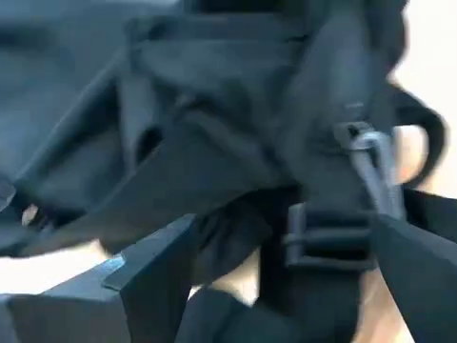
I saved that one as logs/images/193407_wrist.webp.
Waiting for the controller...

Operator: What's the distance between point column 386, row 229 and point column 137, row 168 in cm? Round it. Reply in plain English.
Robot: Straight line: 11 centimetres.
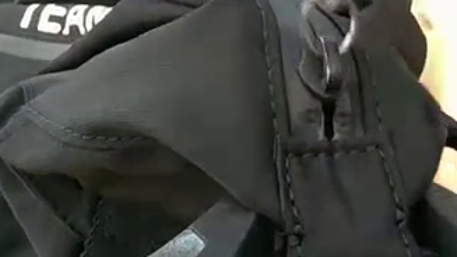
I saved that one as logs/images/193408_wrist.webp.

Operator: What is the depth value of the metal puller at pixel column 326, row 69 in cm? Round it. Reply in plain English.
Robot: Approximately 9 centimetres.
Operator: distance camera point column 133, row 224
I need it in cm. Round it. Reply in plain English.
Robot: Close to 14 centimetres.
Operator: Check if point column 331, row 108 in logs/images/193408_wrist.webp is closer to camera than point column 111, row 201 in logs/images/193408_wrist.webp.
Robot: yes
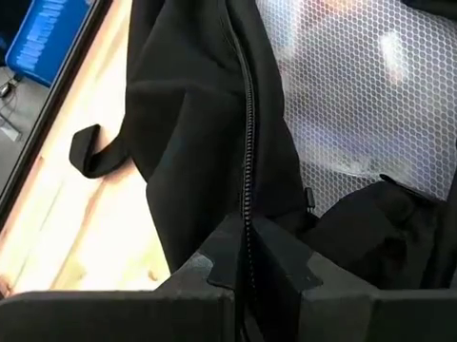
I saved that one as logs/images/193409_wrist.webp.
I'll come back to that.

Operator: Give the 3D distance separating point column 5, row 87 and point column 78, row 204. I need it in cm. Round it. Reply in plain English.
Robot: Close to 295 centimetres.
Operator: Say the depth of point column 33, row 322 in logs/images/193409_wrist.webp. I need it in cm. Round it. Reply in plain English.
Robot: 3 centimetres from the camera.
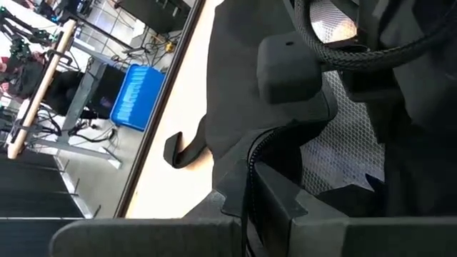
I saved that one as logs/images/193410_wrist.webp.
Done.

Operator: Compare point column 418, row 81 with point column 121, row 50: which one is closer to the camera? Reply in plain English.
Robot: Point column 418, row 81 is nearer the lens.
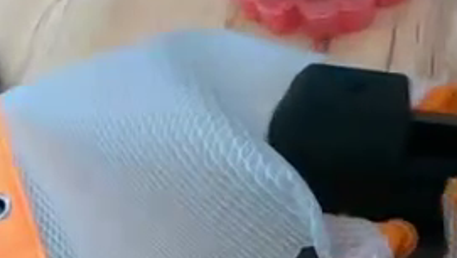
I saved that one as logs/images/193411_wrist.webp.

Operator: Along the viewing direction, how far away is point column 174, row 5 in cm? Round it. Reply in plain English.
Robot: Maybe 37 centimetres.
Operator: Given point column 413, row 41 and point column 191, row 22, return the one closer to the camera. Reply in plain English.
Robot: point column 413, row 41
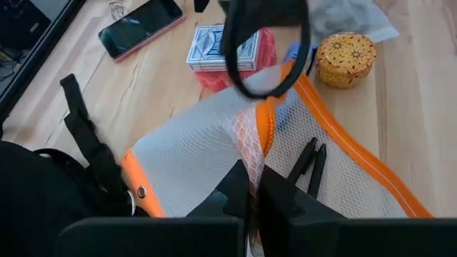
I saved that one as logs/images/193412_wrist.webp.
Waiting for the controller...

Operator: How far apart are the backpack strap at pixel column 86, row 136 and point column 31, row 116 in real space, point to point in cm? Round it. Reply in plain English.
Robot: ~16 centimetres
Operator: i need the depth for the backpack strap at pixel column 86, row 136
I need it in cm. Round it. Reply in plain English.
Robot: Somewhere near 32 centimetres.
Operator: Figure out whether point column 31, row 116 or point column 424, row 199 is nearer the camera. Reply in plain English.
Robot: Pretty sure it's point column 424, row 199.
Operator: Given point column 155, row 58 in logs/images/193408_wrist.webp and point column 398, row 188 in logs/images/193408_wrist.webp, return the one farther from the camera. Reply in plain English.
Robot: Point column 155, row 58 in logs/images/193408_wrist.webp is further away.
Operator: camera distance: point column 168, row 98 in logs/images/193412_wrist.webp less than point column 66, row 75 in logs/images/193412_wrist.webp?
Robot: yes
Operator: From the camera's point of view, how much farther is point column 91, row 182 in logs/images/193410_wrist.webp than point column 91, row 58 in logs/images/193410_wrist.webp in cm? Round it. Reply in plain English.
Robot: by 56 centimetres
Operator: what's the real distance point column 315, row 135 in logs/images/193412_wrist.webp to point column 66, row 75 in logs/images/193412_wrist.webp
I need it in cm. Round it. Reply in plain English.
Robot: Looks like 44 centimetres.
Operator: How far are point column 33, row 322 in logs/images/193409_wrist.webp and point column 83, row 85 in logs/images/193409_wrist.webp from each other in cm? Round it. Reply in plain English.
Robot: It's about 53 centimetres.
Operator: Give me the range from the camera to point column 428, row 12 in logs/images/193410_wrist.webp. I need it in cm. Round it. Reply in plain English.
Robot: Somewhere near 10 centimetres.
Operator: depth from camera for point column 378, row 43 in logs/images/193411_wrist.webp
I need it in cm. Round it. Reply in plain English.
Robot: Maybe 31 centimetres.
